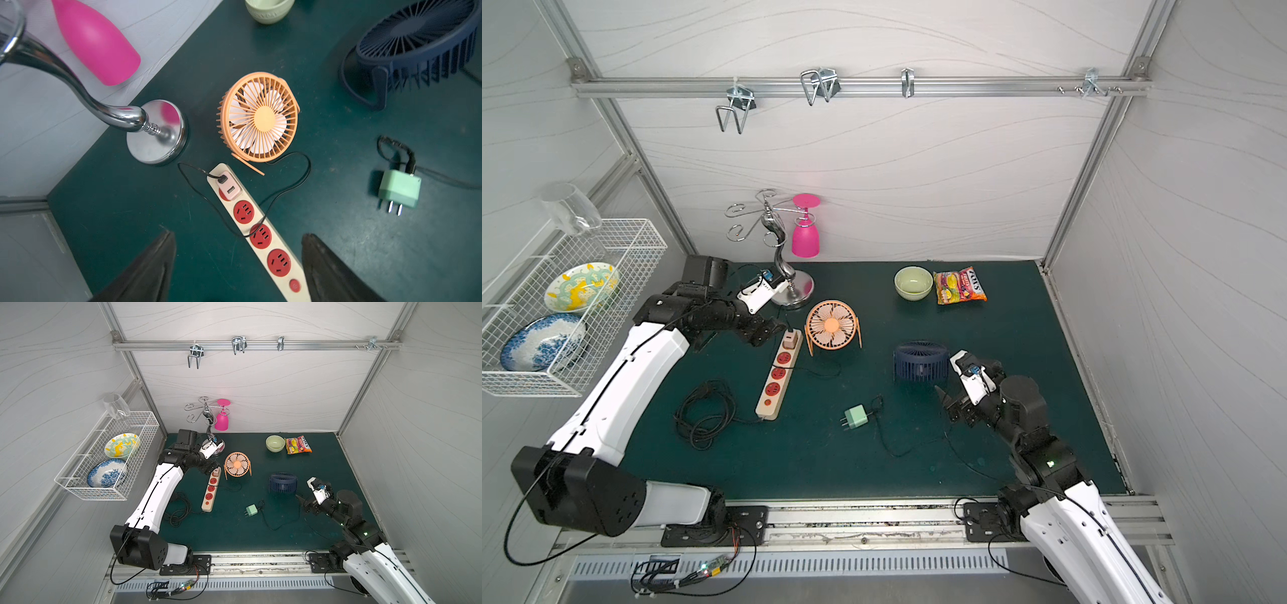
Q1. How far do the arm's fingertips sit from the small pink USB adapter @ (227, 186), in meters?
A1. 0.21 metres.

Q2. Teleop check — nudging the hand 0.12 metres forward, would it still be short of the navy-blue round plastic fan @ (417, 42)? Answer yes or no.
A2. Yes.

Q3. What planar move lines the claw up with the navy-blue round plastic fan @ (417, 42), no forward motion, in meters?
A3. Right by 0.24 metres, up by 0.10 metres.

